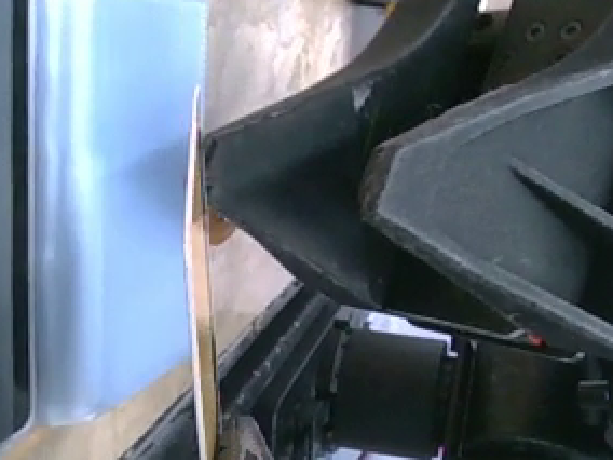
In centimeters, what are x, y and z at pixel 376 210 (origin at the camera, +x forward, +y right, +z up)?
(13.5, 1.1, 0.3)

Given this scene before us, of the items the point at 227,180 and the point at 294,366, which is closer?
the point at 227,180

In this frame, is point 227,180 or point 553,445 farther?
point 553,445

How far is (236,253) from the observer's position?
0.31m

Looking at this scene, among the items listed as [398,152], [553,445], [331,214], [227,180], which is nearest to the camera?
[398,152]

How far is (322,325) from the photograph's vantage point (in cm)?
41.7

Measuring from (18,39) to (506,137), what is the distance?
0.09m

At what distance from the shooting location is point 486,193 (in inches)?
6.11

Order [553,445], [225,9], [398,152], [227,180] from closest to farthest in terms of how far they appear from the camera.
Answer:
[398,152] → [227,180] → [225,9] → [553,445]

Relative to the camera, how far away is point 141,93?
18.7 centimetres

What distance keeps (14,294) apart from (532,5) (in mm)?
158

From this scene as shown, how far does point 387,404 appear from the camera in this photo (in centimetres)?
40.3

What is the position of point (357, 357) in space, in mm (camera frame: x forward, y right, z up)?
(415, 25, -63)

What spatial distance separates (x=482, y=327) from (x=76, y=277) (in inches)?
3.77

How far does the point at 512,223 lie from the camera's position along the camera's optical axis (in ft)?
0.53

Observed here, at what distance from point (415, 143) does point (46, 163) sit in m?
0.07

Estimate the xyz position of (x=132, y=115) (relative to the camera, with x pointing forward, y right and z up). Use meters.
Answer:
(0.185, -0.038, 0.025)

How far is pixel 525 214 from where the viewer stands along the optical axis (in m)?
0.16

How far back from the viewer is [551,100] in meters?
0.16

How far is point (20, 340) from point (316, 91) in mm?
83

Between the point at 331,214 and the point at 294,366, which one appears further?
the point at 294,366

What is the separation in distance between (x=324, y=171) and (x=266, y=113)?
0.85 inches

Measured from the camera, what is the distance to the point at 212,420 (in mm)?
129
